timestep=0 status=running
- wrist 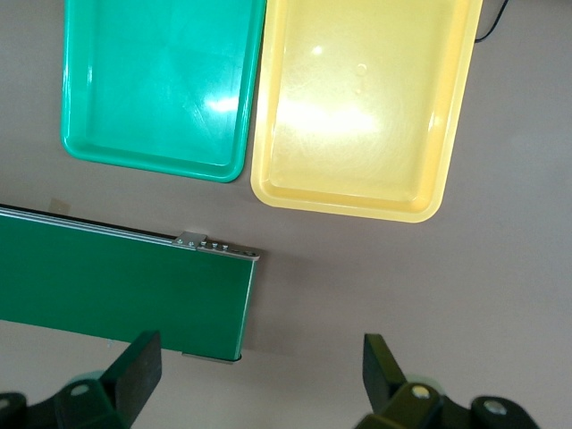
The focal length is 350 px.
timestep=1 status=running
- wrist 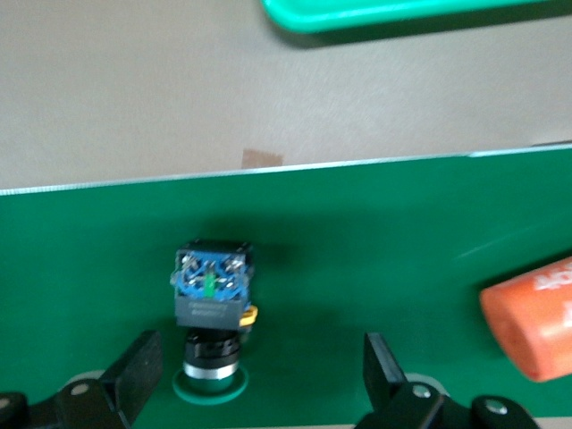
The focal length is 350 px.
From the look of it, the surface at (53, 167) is 26.1 cm from the camera.
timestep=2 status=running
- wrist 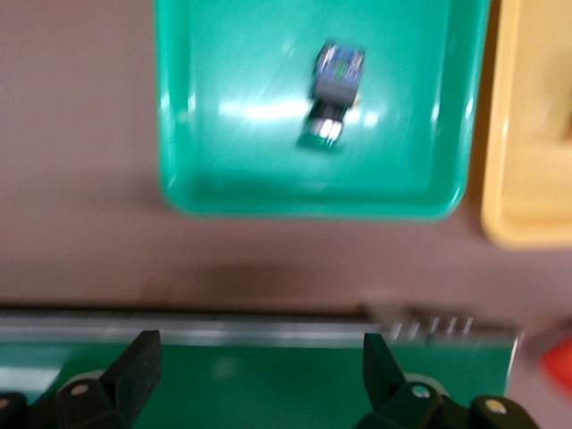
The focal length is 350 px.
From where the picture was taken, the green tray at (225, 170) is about 29.6 cm away.
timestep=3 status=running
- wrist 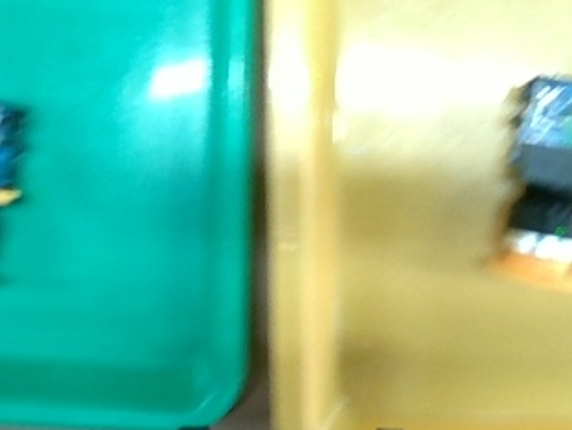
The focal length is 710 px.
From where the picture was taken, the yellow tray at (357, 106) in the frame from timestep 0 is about 47.7 cm away.
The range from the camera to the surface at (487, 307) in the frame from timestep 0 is 53.3 cm.
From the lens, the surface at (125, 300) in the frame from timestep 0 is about 46.4 cm away.
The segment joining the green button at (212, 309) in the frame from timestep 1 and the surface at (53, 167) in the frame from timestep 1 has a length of 18.6 cm.
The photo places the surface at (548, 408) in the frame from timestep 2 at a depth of 36.7 cm.
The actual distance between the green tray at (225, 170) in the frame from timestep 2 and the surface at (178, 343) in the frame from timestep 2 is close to 14.1 cm.
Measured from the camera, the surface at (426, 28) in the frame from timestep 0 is 45.6 cm away.
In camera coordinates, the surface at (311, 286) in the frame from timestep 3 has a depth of 27.5 cm.
